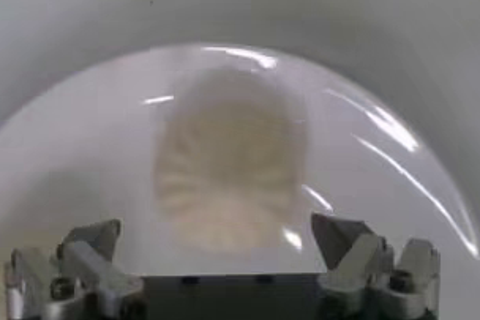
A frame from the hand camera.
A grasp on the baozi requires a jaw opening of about 8 cm.
